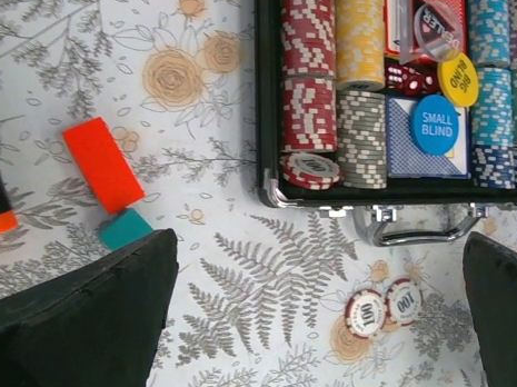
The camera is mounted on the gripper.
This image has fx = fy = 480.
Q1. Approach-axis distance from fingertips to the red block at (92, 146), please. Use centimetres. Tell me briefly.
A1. 11.3 centimeters or so.

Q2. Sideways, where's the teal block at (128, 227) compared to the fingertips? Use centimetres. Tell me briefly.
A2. Looks like 11.2 centimeters to the left.

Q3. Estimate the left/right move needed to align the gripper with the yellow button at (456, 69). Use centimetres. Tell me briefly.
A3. Around 11.5 centimeters to the right.

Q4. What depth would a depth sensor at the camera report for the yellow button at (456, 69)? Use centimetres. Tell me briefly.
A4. Approximately 40.5 centimeters.

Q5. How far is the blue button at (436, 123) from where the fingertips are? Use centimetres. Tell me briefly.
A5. Looks like 27.0 centimeters.

